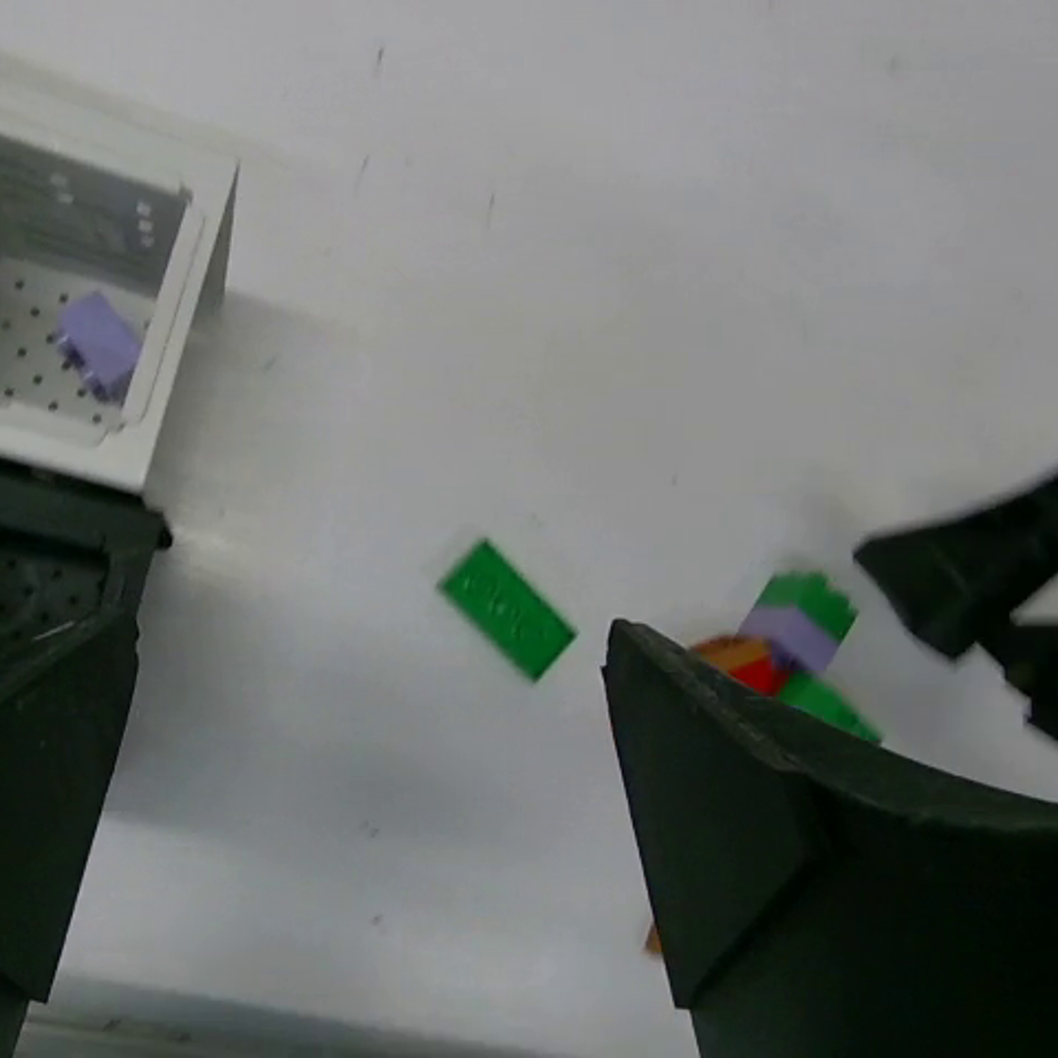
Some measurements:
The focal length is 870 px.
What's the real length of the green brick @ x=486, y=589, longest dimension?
65 mm
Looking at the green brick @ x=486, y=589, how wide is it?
30 mm
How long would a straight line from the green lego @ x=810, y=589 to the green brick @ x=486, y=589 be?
158 mm
